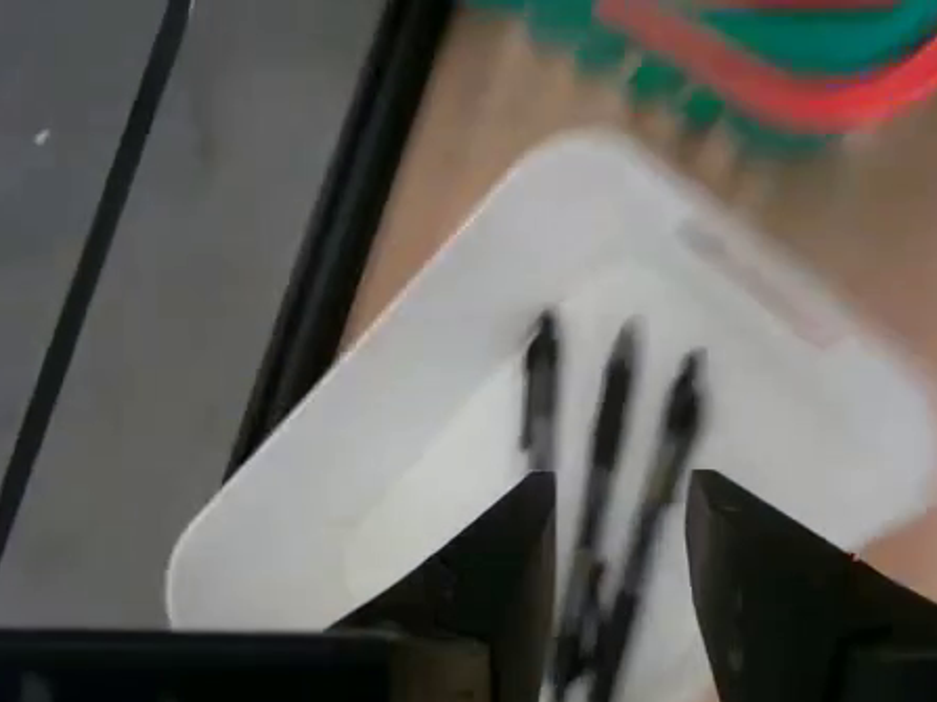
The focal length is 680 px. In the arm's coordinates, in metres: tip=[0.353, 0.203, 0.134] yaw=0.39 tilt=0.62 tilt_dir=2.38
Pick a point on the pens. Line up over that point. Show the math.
Pens: at (602, 472)
Spot straight below the gripper: (703, 515)
Offset right in the image: about -0.035 m
Offset up in the image: about 0.015 m
Image right, in the arm's axes = (cos(yaw), sin(yaw)) = (cos(0.39), sin(0.39)) = (0.925, 0.380)
Image up, in the arm's axes = (-sin(yaw), cos(yaw)) = (-0.380, 0.925)
Move = offset right * image right + offset up * image up = -0.035 * (0.925, 0.380) + 0.015 * (-0.380, 0.925) = (-0.038, 0.001) m
Target = tip + move = (0.353, 0.203) + (-0.038, 0.001) = (0.315, 0.204) m
Length of the move = sqrt((-0.038)^2 + 0.001^2) = 0.038 m
Already lined up (within 0.02 m)? 0.038 >= 0.02, so no
